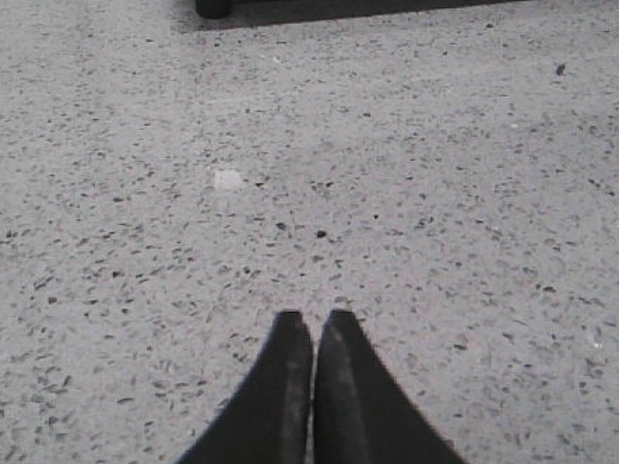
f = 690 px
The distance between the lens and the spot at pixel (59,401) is 16.5cm.
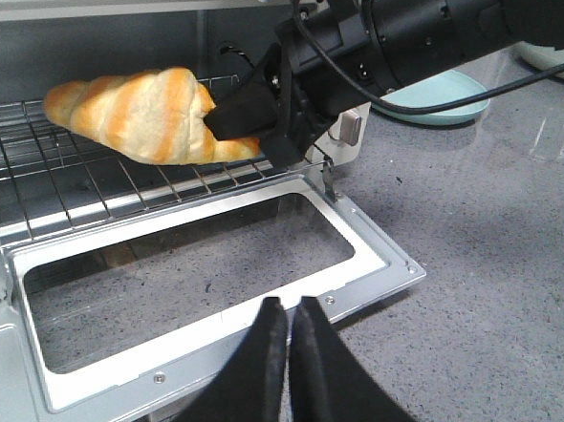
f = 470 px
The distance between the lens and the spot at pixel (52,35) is 42.9cm.
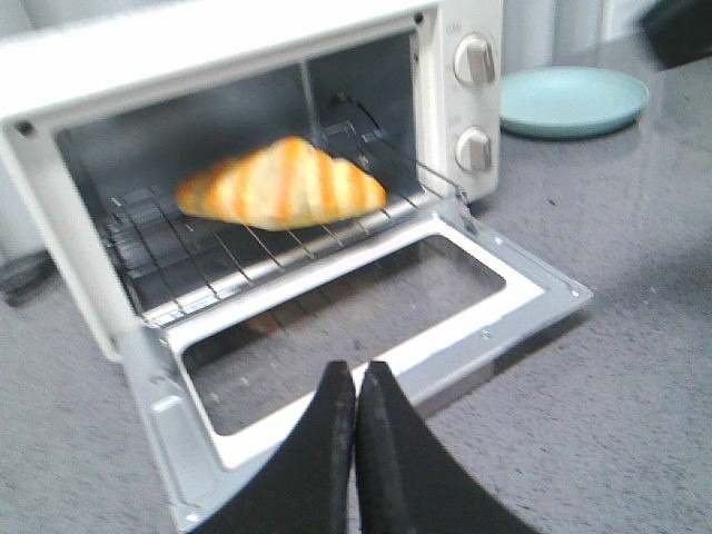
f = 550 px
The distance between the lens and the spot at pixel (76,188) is 32.4cm.
